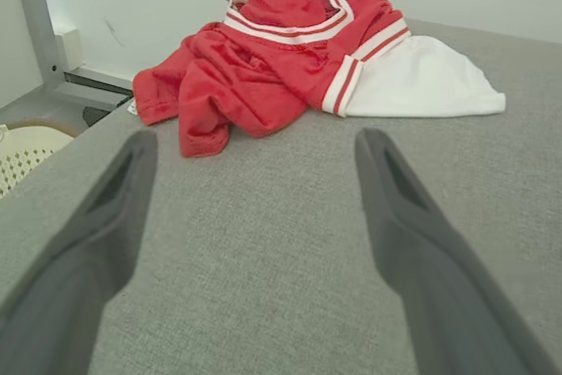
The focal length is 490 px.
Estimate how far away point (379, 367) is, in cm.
21.7
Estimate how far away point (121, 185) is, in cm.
8.9
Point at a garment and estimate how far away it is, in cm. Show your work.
Pixel: (302, 51)
Edges: (134, 85), (435, 41)
Apparent span = √((435 − 134)² + (85 − 41)²) = 304 px
True span ≈ 25.2 cm
Distance from the camera = focal length × true span / apparent span = 490 × 25.2 / 304 = 40.6 cm
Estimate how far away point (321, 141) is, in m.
0.34
